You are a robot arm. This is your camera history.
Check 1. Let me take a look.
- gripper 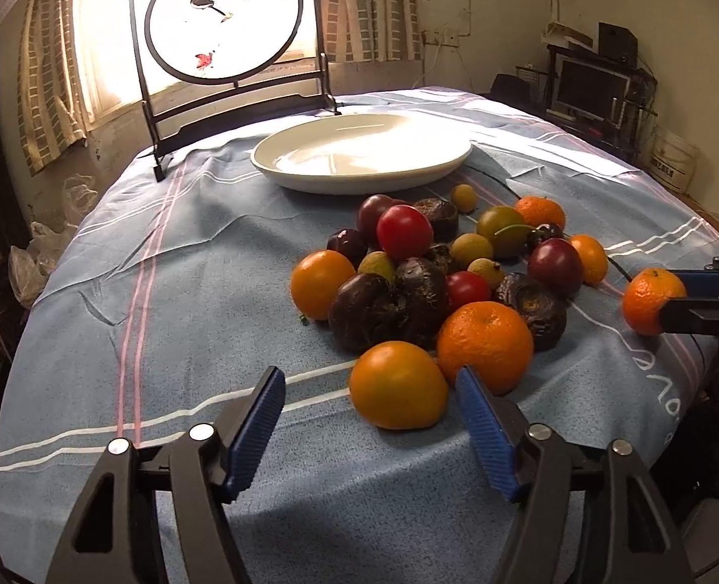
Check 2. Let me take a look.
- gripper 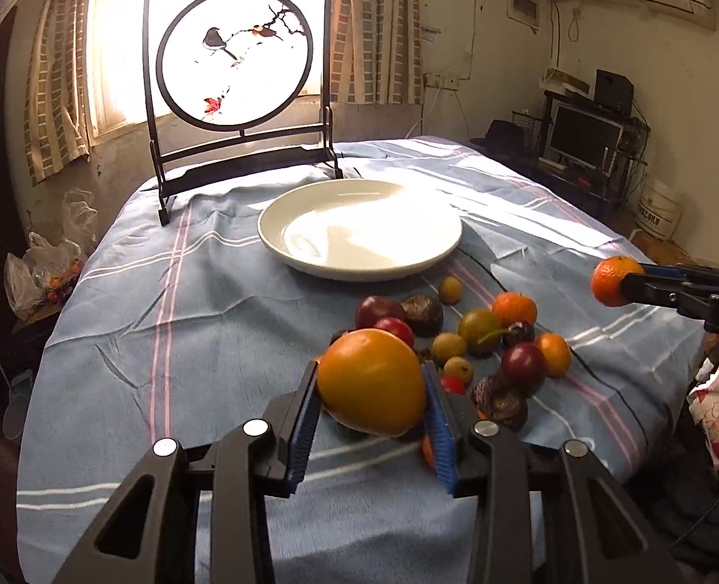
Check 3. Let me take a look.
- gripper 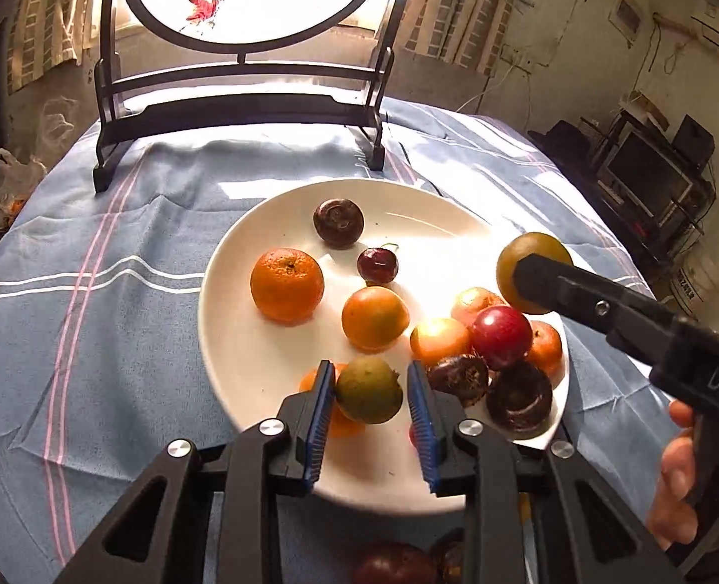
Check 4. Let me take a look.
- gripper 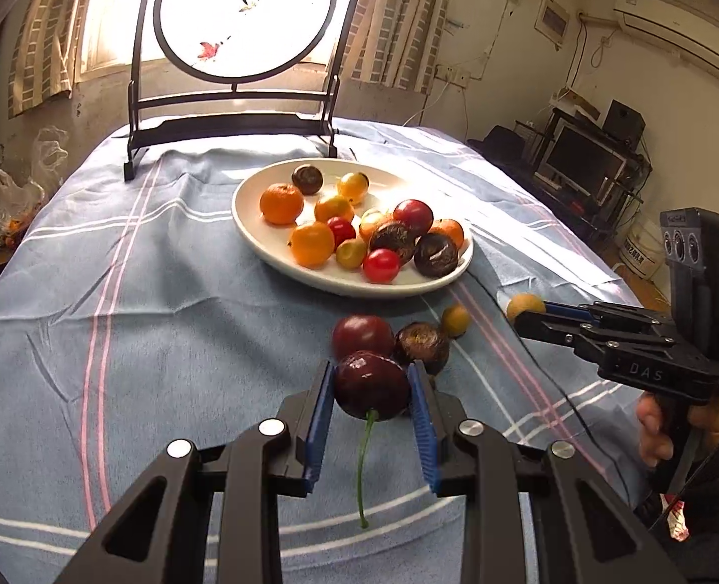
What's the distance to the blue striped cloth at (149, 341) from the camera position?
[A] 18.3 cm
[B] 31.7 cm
A
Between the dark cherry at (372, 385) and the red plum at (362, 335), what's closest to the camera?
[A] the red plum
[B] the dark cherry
B
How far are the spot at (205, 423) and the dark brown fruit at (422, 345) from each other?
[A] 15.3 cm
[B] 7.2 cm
A
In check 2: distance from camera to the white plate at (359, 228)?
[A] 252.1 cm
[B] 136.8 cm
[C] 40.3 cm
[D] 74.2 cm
C
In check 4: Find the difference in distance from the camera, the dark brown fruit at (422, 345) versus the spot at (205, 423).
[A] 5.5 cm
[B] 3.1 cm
A
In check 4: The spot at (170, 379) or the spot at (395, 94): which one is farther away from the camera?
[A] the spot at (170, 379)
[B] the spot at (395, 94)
B
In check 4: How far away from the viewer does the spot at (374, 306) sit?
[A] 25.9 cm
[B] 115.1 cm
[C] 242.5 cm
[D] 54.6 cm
A
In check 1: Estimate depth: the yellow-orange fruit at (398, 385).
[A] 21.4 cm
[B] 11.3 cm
B
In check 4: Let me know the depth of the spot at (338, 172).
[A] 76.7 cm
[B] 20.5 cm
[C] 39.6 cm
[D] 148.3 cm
C
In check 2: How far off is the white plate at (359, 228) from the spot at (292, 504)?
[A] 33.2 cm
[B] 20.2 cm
A
